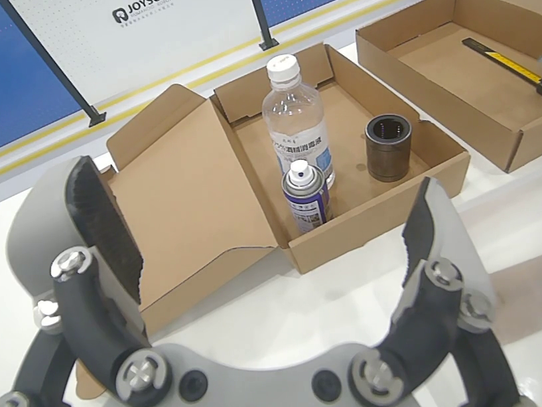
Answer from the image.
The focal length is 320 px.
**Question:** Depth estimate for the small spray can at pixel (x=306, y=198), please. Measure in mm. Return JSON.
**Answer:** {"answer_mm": 306}

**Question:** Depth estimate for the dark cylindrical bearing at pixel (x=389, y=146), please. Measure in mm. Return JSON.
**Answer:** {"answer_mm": 351}

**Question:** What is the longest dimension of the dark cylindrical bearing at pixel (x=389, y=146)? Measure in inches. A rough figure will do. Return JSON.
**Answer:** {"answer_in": 3}

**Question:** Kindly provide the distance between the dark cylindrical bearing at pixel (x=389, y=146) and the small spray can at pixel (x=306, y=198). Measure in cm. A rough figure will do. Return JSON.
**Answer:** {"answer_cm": 12}

